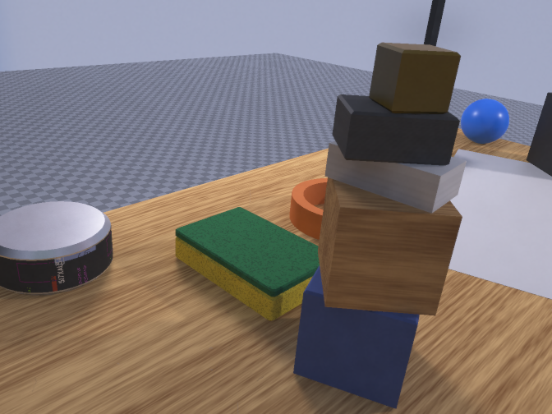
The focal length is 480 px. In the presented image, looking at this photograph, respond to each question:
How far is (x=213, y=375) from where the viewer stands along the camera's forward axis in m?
0.270

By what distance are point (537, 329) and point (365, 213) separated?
19.8 cm

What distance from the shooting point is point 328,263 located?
239 millimetres

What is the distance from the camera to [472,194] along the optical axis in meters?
0.554

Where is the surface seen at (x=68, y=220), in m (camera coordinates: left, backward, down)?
(0.152, -0.348, 0.010)

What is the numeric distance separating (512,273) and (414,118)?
0.247 m

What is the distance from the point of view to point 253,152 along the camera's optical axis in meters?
2.674

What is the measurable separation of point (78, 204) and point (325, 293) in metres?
0.227

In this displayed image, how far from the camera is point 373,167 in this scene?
9.13 inches

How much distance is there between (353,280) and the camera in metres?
0.234

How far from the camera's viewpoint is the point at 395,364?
24.9cm

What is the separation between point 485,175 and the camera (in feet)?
2.023

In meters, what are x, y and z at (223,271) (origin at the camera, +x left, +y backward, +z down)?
(0.037, -0.337, 0.045)

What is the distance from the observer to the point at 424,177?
217 mm

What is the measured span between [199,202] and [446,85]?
0.308 meters

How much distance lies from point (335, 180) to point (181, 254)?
0.549ft

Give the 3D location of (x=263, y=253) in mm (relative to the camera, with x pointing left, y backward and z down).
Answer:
(9, -346, 33)

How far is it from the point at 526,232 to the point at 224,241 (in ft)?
0.993
